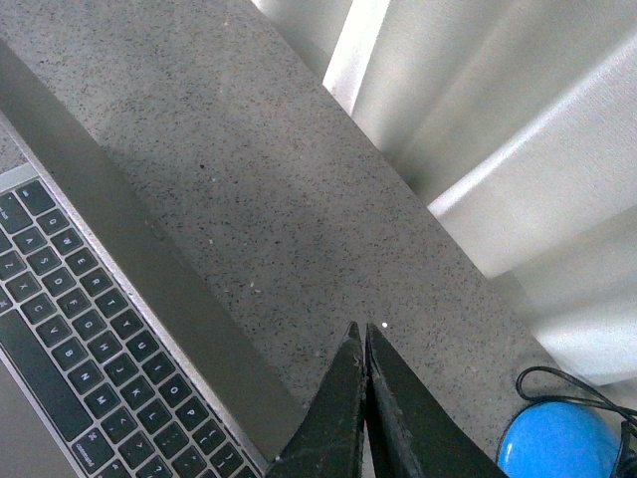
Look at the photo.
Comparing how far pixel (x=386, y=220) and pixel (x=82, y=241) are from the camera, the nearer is pixel (x=82, y=241).
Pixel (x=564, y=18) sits two hundred fifty-two millimetres from the camera.
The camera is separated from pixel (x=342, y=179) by three hundred seventy-seven millimetres.
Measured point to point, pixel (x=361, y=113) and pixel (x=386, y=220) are one hundred twelve millimetres apart.
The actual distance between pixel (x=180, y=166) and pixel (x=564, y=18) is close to three hundred one millimetres.
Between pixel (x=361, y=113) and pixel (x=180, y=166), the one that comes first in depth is pixel (x=180, y=166).
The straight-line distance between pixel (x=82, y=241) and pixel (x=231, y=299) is one hundred sixteen millimetres.
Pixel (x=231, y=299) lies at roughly three hundred seven millimetres from the camera.
